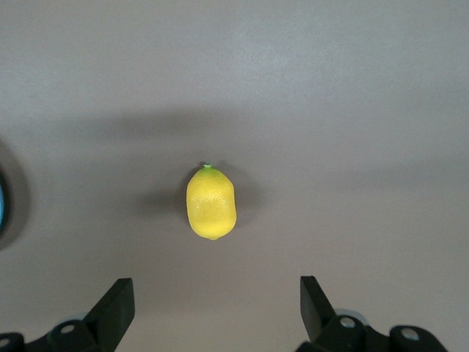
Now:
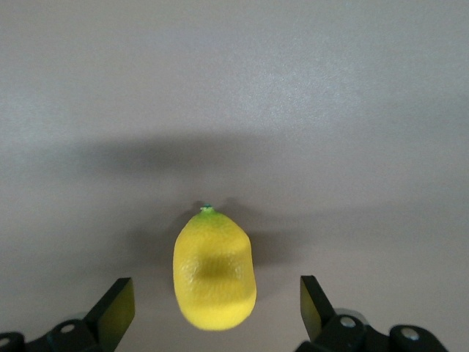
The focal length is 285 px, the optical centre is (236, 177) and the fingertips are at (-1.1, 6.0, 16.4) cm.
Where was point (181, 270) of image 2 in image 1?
[192, 200]
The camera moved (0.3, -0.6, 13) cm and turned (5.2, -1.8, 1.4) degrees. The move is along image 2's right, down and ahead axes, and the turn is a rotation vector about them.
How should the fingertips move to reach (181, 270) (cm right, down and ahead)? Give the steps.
Same point in image 1: (192, 200)
Lens distortion: small
Corrected for the turn = (192, 200) rotated by (-5.2, 1.8, -1.4) degrees = (202, 227)
Shift in y = 227 − 270 = -43 px
Pixels from centre = 227 − 177 = 50 px
Depth = (focal length × move down − pixels from centre × move ahead) ÷ shift = (285 × (-0.6) − 50 × 13) ÷ (-43) = (-171 − 650) ÷ (-43) = -821 ÷ (-43) = 19.1 cm
Right of the camera = (x − centre x) × depth ÷ focal length = (181 − 236) × 19.1 ÷ 285 = -3.7 cm
Down from the camera = (y − centre y) × depth ÷ focal length = (270 − 177) × 19.1 ÷ 285 = 6.2 cm
From the fingertips = (right, down, depth) − fingertips = (-3.7, 6.2, 19.1) − (-1.1, 6.0, 16.4) = (-2.6, 0.2, 2.7) cm
Between the fingers? no
